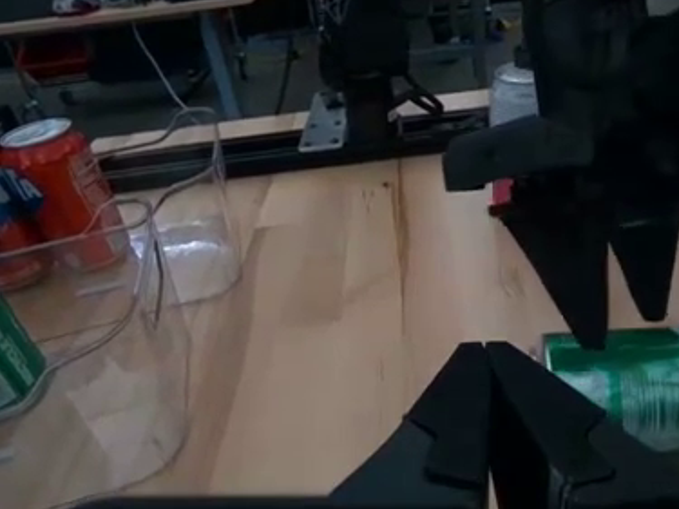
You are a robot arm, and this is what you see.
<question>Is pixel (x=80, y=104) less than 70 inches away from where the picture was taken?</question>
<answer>no</answer>
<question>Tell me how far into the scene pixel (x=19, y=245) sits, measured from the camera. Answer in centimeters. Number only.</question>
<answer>54.4</answer>
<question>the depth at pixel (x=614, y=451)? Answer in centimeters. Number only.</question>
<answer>6.1</answer>
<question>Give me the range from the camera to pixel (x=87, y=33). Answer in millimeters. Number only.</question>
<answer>3140</answer>
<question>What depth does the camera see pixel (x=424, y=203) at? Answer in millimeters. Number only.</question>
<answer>570</answer>
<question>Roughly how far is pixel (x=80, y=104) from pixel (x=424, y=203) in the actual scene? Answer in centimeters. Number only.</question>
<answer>361.7</answer>
